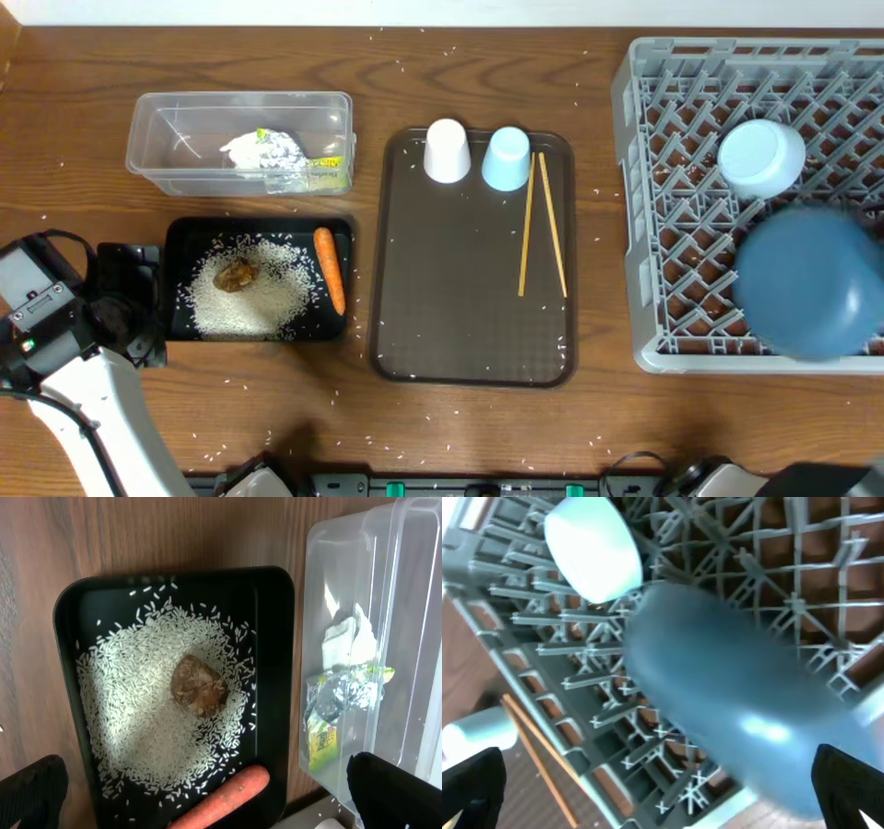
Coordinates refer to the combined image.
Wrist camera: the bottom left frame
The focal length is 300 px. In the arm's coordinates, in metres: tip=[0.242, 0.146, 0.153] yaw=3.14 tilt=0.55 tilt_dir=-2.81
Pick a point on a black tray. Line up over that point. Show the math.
Black tray: at (73, 617)
Going straight down, the gripper lands at: (102, 656)
Gap right in the picture ≈ -0.017 m
Gap up in the picture ≈ 0.031 m
Picture right, in the arm's axes = (cos(yaw), sin(yaw)) = (cos(3.14), sin(3.14)) = (-1.000, 0.002)
Picture up, in the arm's axes = (-sin(yaw), cos(yaw)) = (-0.002, -1.000)
Move = gap right × picture right + gap up × picture up = -0.017 × (-1.000, 0.002) + 0.031 × (-0.002, -1.000) = (0.017, -0.031) m
Target = tip + move = (0.242, 0.146) + (0.017, -0.031) = (0.259, 0.115) m
Distance to move = √(0.017² + (-0.031)²) = 0.035 m
Lined up already (within 0.02 m)? 0.035 ≥ 0.02, so no
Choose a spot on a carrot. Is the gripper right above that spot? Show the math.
Carrot: at (220, 797)
Going straight down, the gripper lands at: (102, 656)
Gap right in the picture ≈ 0.100 m
Gap up in the picture ≈ -0.158 m
Picture right, in the arm's axes = (cos(yaw), sin(yaw)) = (cos(3.14), sin(3.14)) = (-1.000, 0.002)
Picture up, in the arm's axes = (-sin(yaw), cos(yaw)) = (-0.002, -1.000)
Move = gap right × picture right + gap up × picture up = 0.100 × (-1.000, 0.002) + (-0.158) × (-0.002, -1.000) = (-0.100, 0.158) m
Target = tip + move = (0.242, 0.146) + (-0.100, 0.158) = (0.142, 0.304) m
Distance to move = √((-0.100)² + 0.158²) = 0.187 m
Lined up (within 0.02 m)? 0.187 ≥ 0.02, so no
